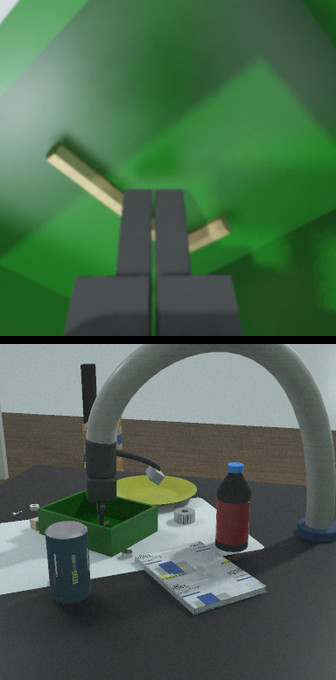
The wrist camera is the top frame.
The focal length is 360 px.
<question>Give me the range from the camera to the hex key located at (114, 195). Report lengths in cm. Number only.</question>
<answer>14.9</answer>
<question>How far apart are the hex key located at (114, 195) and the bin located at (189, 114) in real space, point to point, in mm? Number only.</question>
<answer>47</answer>
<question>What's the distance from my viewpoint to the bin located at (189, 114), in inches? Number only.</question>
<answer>5.1</answer>
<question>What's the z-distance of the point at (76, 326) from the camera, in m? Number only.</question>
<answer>0.098</answer>
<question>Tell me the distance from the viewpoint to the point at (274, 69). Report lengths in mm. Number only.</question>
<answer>118</answer>
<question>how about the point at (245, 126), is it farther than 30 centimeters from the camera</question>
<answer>No.</answer>
